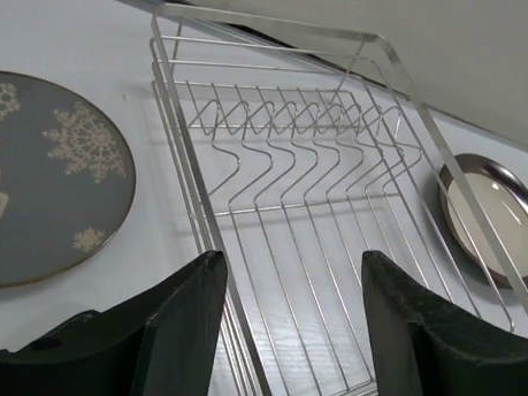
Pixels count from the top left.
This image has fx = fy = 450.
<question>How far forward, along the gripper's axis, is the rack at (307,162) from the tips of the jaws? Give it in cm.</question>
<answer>~31.2 centimeters.</answer>
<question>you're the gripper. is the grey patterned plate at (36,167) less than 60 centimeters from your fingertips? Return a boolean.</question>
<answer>True</answer>
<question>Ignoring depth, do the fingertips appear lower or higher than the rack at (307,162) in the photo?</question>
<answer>Lower.</answer>
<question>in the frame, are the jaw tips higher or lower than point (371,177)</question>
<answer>Lower.</answer>
